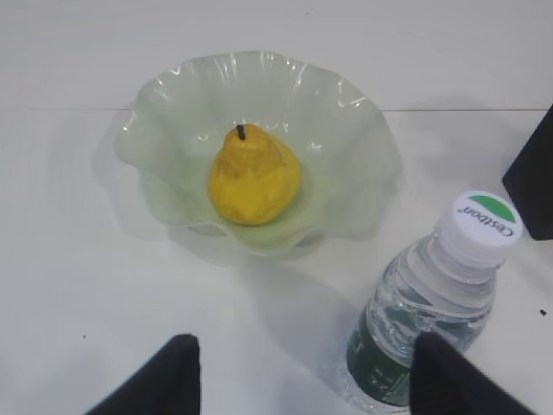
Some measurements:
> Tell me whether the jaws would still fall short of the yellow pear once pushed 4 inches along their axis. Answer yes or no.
Yes
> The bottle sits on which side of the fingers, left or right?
Right
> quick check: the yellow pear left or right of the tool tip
Left
